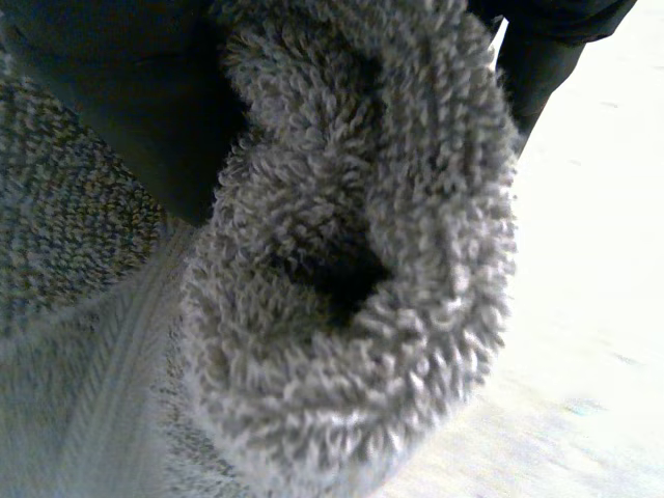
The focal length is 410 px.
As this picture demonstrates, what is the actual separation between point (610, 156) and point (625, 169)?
3.1 cm

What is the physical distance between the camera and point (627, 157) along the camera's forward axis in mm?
642

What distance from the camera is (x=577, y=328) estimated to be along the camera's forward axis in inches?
23.00

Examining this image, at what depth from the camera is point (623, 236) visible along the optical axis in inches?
24.40

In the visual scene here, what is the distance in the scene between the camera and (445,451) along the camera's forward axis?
1.729ft

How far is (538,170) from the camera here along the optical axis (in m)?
0.616

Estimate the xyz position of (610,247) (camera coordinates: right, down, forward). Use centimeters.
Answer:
(42.7, 0.3, 61.3)

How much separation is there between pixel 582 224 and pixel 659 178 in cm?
16.4

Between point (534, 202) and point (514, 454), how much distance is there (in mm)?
354

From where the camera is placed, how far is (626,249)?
24.27 inches

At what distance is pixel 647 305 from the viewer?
606 mm

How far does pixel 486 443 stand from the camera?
53.6 centimetres

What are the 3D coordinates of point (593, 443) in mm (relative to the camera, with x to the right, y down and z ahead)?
(367, 274, 559)

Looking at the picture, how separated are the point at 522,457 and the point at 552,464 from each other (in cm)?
4.6

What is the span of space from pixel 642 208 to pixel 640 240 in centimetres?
5.2

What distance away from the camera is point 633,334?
59.5 centimetres

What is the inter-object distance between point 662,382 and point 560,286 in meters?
0.203

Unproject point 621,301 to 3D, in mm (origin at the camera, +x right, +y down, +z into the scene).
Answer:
(437, 83, 602)
